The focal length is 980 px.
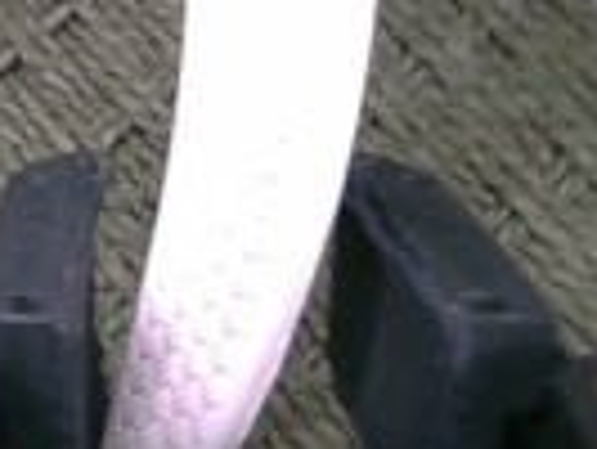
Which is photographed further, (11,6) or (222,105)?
(11,6)

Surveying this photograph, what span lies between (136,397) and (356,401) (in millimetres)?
29

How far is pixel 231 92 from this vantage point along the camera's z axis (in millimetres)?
66

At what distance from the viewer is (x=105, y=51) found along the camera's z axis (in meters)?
0.17

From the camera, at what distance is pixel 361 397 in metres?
0.09

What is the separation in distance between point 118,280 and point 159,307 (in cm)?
9.2

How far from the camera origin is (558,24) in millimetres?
169

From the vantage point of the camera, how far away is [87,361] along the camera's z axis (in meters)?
0.07

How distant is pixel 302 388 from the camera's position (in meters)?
0.16

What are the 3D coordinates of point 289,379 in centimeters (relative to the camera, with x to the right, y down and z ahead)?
(-0.2, 2.4, 15.7)

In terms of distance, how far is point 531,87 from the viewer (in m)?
0.17

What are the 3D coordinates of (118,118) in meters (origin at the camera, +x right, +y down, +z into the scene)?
(-0.031, -0.018, 0.166)

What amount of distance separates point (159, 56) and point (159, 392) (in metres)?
0.11

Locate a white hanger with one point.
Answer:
(244, 199)

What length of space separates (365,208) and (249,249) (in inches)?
1.08

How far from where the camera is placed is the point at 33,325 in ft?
0.23
